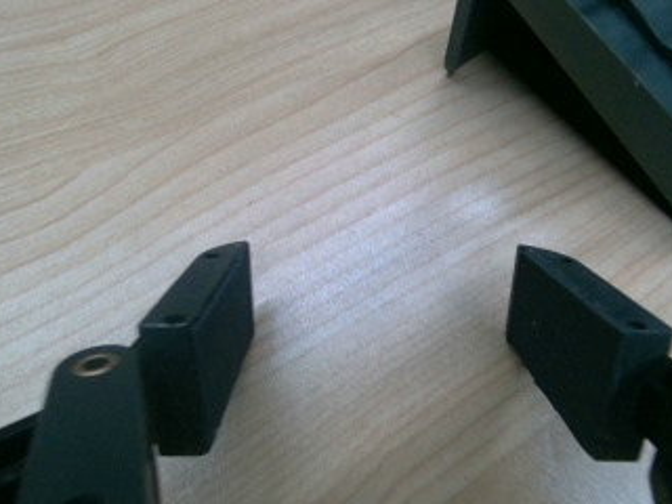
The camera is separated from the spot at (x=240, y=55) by 15.3 cm.
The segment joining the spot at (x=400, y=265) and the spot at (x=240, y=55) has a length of 9.3 cm.
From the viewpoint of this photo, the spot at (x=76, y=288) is 11.1 cm away.
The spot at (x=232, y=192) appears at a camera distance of 12.5 cm.
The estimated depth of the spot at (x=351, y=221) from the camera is 12.1 cm.
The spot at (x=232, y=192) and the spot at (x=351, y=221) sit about 3.4 cm from each other.
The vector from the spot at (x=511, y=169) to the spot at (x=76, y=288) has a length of 12.0 cm.
